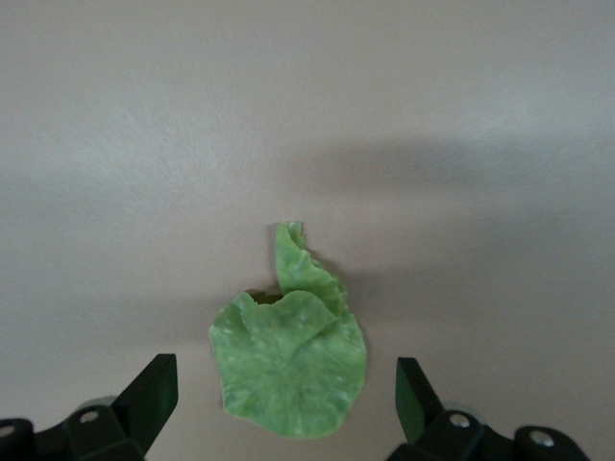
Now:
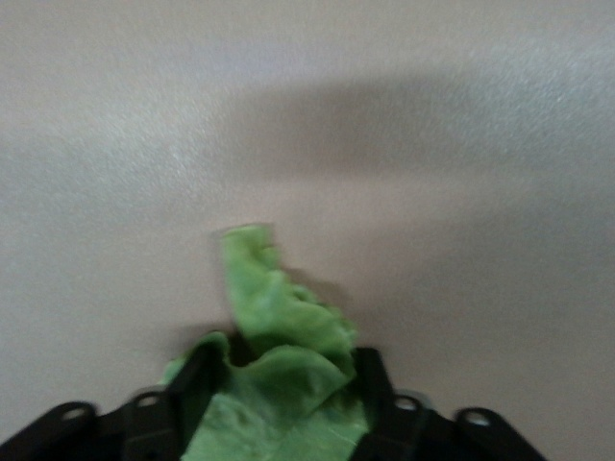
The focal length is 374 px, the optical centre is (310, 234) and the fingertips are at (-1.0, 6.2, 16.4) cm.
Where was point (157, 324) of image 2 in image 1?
[225, 277]
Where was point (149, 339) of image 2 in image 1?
[219, 286]
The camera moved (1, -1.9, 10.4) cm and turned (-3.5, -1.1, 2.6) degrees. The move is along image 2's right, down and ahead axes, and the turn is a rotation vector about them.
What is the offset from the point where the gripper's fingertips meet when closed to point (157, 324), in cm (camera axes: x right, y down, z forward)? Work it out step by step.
In image 1: (225, 277)
Lens distortion: small
Without the rotation = (225, 277) rotated by (3.5, 1.1, -2.6) degrees = (234, 257)
Parallax in x = 234 - 157 = 77 px
Pixels from centre = 234 - 310 = -76 px
Depth = (focal length * move right - pixels from centre * move ahead) / parallax = (374 * 1 - (-76) * 10.4) / 77 = (374 - (-790.4)) / 77 = 1164.4 / 77 = 15.1 cm
Right of the camera = (x - centre x) * depth / focal length = (157 - 310) * 15.1 / 374 = -6.2 cm
Down from the camera = (y - centre y) * depth / focal length = (324 - 234) * 15.1 / 374 = 3.6 cm
From the fingertips = (right, down, depth) - fingertips = (-6.2, 3.6, 15.1) - (-1.0, 6.2, 16.4) = (-5.2, -2.6, -1.3) cm
Would the fingertips close on that exact spot? no
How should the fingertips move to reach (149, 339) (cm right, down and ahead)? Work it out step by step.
In image 1: (219, 286)
Lens distortion: small
Without the rotation = (219, 286) rotated by (3.5, 1.1, -2.6) degrees = (229, 267)
Parallax in x = 229 - 149 = 80 px
Pixels from centre = 229 - 310 = -81 px
Depth = (focal length * move right - pixels from centre * move ahead) / parallax = (374 * 1 - (-81) * 10.4) / 80 = (374 - (-842.4)) / 80 = 1216.4 / 80 = 15.2 cm
Right of the camera = (x - centre x) * depth / focal length = (149 - 310) * 15.2 / 374 = -6.5 cm
Down from the camera = (y - centre y) * depth / focal length = (339 - 234) * 15.2 / 374 = 4.3 cm
From the fingertips = (right, down, depth) - fingertips = (-6.5, 4.3, 15.2) - (-1.0, 6.2, 16.4) = (-5.5, -1.9, -1.2) cm
Would the fingertips close on that exact spot? no
